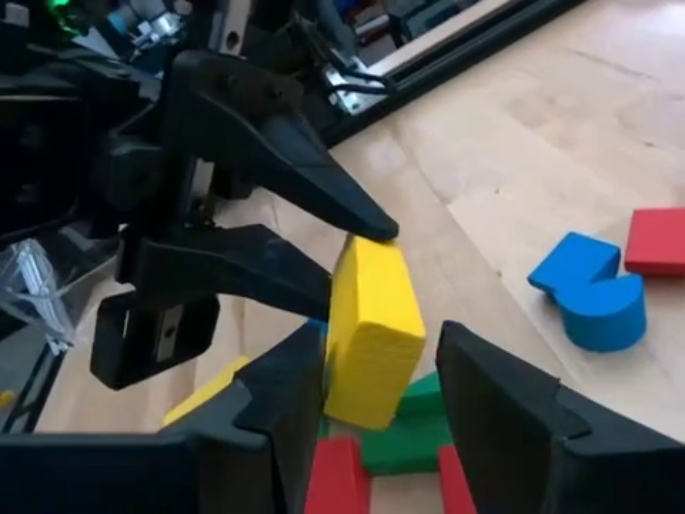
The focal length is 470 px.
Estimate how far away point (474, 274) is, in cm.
30.2
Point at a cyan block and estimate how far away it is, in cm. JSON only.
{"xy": [578, 263], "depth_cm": 24.1}
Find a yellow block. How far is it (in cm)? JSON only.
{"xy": [376, 329], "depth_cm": 9.4}
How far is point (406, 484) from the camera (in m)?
0.226
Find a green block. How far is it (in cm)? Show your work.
Location: (398, 449)
Edge pixels: (404, 418), (409, 473)
Size in pixels = √((409 − 404)² + (473 − 418)²) = 55 px
Real size ≈ 2.6 cm
Distance = focal length × real size / size in pixels = 470 × 2.6 / 55 = 22.2 cm
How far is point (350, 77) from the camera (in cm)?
54.3
